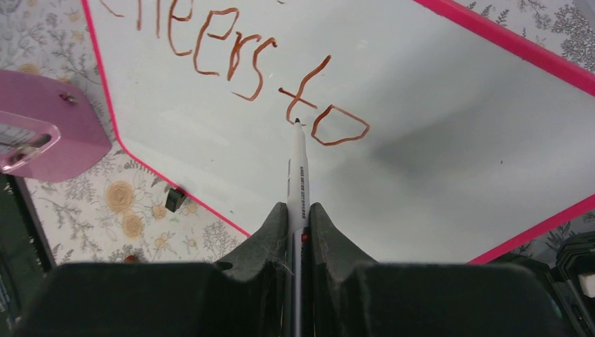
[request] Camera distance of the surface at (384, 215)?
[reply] 21.8 centimeters
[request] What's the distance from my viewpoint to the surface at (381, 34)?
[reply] 14.5 centimeters
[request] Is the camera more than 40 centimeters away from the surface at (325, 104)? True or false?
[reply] False
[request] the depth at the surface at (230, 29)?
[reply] 18.5 centimeters
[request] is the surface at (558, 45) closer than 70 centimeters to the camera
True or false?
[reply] True
